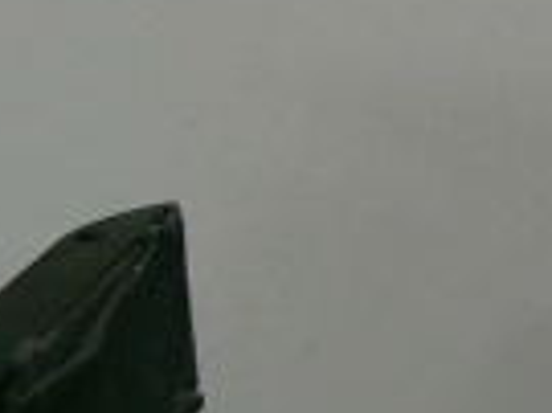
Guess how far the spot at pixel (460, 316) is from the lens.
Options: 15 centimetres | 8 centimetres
15 centimetres
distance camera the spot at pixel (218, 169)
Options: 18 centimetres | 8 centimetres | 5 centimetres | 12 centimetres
18 centimetres
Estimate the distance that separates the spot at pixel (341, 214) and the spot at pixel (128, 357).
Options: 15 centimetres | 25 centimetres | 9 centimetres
9 centimetres
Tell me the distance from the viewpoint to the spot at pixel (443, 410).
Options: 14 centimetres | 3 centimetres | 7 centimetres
14 centimetres
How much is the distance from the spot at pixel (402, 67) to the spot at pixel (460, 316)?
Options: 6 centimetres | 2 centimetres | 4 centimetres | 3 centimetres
6 centimetres
